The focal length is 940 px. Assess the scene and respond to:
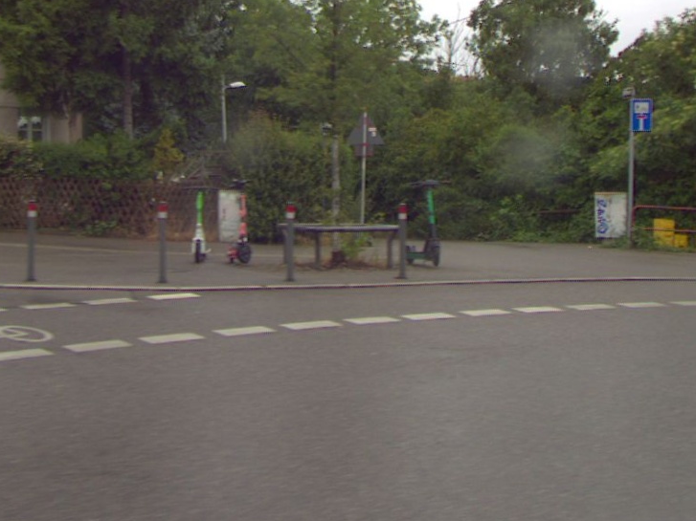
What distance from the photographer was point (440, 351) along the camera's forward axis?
748 centimetres

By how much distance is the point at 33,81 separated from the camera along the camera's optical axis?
2029 centimetres

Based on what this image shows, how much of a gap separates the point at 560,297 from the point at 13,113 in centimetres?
1717

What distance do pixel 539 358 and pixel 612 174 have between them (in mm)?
17457

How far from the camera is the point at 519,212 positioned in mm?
25367

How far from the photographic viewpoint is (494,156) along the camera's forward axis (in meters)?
26.6

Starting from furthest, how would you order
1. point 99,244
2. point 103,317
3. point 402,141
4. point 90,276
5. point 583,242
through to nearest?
point 402,141
point 583,242
point 99,244
point 90,276
point 103,317

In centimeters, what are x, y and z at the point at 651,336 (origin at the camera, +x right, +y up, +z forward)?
(256, -61, 848)

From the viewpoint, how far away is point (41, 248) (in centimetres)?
1499

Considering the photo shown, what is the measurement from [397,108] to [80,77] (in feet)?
44.1

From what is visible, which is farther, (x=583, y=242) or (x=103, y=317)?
(x=583, y=242)

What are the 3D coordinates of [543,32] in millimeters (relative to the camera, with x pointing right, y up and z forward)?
(6783, 7702, 33547)

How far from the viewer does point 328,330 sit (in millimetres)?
8048

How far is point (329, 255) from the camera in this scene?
1411 cm

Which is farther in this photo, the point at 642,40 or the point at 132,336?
the point at 642,40

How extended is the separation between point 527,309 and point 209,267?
4.48 metres

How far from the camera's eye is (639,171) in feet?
73.3

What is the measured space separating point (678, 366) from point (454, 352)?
1636mm

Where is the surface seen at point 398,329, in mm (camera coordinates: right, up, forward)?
(415, -560, 8290)

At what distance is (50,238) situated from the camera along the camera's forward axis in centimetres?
1796

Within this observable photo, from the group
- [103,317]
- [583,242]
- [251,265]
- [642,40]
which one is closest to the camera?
[103,317]

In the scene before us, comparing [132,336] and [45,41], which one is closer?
[132,336]

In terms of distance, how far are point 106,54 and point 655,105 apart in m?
12.6
